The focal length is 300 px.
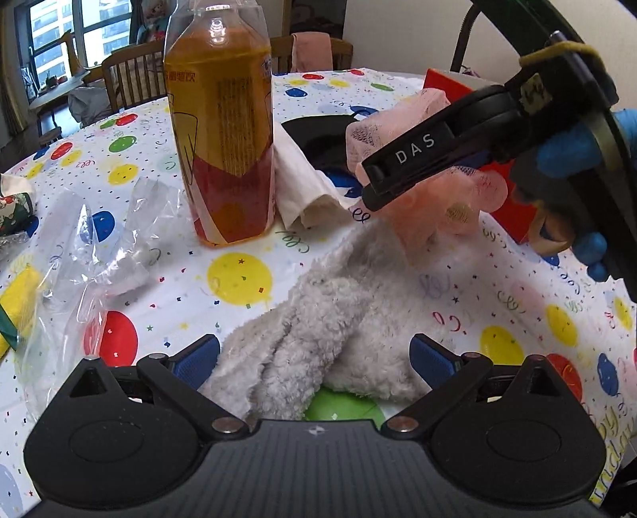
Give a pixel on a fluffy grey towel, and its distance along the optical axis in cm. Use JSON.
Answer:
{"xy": [319, 319], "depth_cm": 13.1}

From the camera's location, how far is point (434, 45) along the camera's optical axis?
0.71 m

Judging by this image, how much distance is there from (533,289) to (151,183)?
323mm

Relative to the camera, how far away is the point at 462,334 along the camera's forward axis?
186mm

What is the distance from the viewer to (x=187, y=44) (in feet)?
0.37

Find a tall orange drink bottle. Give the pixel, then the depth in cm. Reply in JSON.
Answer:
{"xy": [227, 132], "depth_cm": 15.4}

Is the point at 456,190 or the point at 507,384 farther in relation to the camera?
the point at 456,190

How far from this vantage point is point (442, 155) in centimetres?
12.0

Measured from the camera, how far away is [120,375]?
7.8cm

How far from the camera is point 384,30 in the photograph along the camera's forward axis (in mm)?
820

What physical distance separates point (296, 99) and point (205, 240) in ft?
1.11

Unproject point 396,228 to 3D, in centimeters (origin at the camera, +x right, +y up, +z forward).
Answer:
(5.9, 2.7, 21.2)

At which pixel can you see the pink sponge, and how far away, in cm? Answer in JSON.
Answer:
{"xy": [438, 199], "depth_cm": 19.5}

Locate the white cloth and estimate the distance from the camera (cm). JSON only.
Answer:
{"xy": [303, 179], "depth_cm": 20.2}

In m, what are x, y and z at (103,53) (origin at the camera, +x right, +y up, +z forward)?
(-3.097, 3.095, 2.649)

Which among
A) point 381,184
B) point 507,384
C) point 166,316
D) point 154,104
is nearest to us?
point 507,384

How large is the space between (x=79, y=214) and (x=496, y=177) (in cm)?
38.9

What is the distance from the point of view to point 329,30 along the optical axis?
274.9 cm

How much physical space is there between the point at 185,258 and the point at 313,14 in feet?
13.91

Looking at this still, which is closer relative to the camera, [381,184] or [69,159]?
[381,184]

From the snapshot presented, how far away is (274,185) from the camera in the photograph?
211 mm
